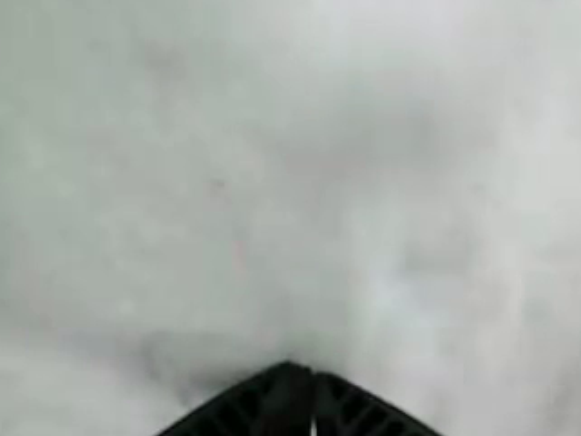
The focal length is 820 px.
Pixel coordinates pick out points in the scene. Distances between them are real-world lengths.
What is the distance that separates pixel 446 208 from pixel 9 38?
8.5cm

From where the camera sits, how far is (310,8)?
0.14 m

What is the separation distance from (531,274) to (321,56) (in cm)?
6.0

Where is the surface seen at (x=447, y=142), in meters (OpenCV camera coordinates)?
(0.029, -0.014, 0.151)

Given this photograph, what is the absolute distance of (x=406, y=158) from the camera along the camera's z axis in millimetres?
154

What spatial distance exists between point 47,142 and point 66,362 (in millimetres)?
49

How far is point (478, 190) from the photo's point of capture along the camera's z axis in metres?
0.15

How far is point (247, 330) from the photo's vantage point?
0.564ft

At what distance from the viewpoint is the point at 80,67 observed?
0.15 metres

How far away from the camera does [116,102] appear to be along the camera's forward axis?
15.4 cm

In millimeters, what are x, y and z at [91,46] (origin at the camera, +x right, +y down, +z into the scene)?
(-35, -30, 151)

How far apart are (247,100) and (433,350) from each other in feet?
0.21

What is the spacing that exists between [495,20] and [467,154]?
2.4cm

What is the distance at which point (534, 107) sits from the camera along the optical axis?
0.15 m

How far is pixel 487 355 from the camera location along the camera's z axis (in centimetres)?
16.9

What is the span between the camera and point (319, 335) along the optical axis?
17.0 cm

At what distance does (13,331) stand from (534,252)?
4.29 inches

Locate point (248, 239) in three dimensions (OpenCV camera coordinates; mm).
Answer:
(-8, 4, 163)
